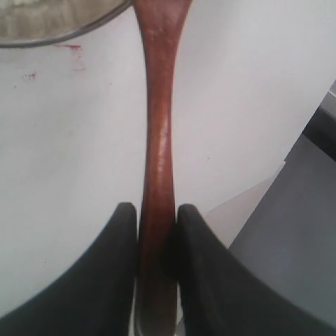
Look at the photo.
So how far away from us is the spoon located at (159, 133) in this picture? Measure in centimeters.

10.5 centimeters

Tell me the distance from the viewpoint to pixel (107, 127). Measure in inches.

11.7 inches

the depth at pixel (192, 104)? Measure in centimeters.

35.1 centimeters

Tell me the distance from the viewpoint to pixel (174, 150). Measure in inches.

15.4 inches

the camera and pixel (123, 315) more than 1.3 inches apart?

yep

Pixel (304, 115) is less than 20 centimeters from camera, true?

nope

